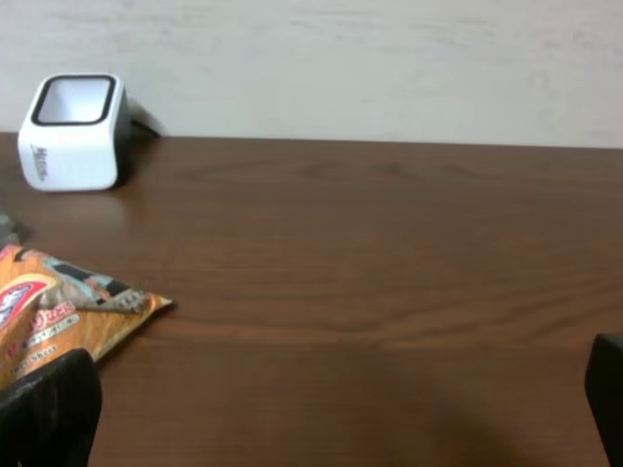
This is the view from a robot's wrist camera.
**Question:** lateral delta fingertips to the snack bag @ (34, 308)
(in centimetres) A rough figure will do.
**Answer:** left: 18 cm

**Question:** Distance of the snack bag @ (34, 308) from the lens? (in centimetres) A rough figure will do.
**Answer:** 28 cm

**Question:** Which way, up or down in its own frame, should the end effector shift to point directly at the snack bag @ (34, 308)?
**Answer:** down

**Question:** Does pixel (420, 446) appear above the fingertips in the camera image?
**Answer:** no

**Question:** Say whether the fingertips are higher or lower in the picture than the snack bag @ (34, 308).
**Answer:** lower

